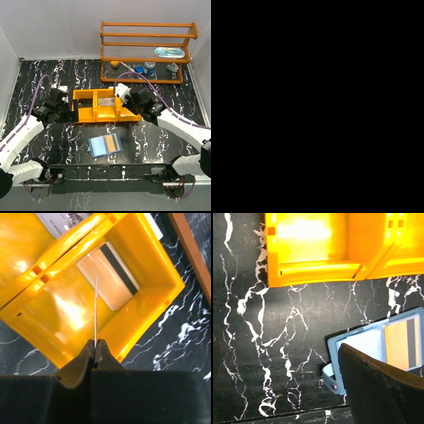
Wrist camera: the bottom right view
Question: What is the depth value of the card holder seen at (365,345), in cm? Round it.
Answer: 31 centimeters

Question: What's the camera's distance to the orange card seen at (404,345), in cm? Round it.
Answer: 34 centimeters

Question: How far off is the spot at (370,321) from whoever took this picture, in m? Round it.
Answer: 0.32 meters

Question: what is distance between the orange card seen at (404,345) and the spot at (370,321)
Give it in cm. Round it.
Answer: 7 centimeters

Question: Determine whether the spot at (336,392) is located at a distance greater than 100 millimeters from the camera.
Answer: yes

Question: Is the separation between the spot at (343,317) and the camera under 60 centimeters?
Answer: yes

